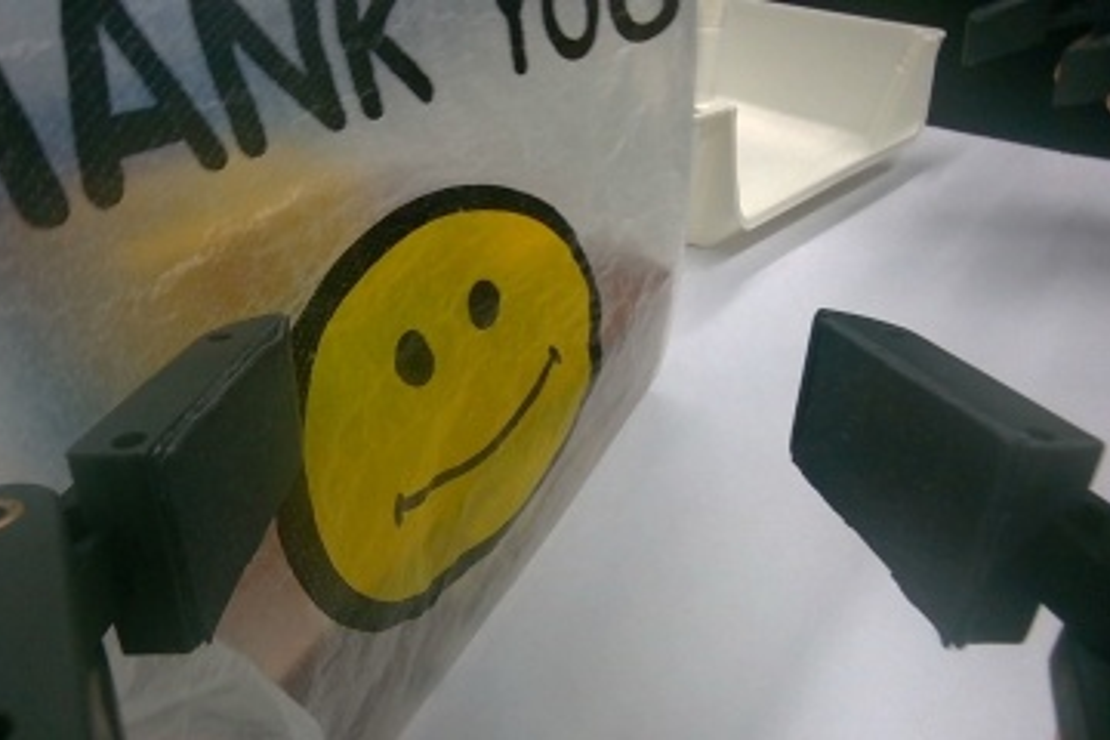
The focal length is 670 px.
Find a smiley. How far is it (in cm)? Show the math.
Location: (448, 408)
Opposite edges: (302, 584), (544, 204)
Size in pixels = sqrt((544 - 302)**2 + (584 - 204)**2) = 451 px
True size ~ 10.5 cm
Distance = focal length * true size / size in pixels = 670 * 10.5 / 451 = 15.6 cm
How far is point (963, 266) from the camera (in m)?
0.368
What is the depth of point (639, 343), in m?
0.251
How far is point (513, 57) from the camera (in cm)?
14.9
